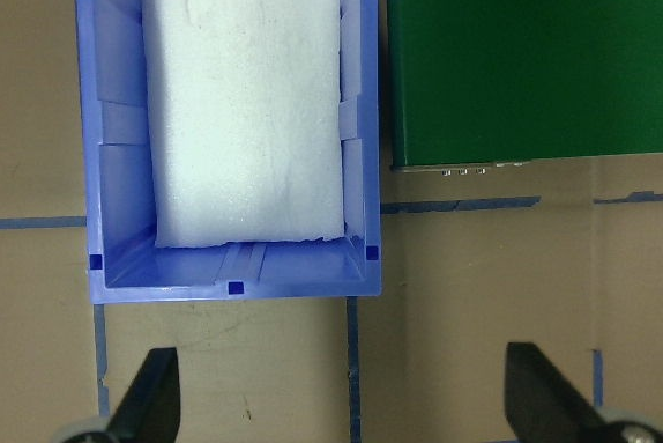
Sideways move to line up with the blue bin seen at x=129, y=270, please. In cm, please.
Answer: 14.1 to the left
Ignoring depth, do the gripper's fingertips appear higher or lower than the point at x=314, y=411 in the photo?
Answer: higher
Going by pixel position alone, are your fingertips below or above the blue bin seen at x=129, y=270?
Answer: below
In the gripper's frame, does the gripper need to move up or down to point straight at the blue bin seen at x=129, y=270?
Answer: down
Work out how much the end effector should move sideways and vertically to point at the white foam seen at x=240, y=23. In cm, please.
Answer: 6.4 to the left, 14.7 up
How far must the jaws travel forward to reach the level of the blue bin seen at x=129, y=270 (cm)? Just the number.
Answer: 24.3
